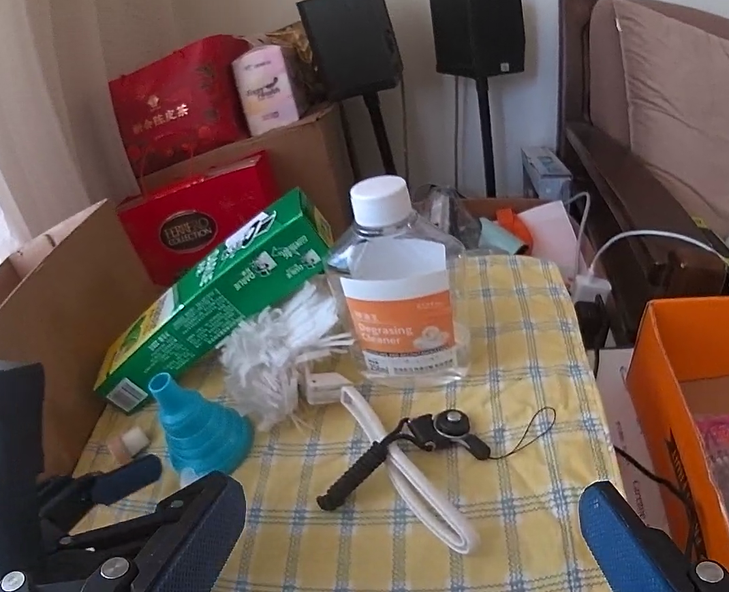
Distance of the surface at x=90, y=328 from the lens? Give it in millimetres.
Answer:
327 millimetres
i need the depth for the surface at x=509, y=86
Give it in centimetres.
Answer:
91.8 centimetres
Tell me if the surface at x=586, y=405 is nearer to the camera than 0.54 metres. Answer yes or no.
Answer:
Yes
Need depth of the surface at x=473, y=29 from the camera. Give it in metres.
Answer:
0.689 metres
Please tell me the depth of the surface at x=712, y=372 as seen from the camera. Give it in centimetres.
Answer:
29.1 centimetres
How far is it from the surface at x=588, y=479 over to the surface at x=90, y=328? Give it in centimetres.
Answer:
40.7 centimetres
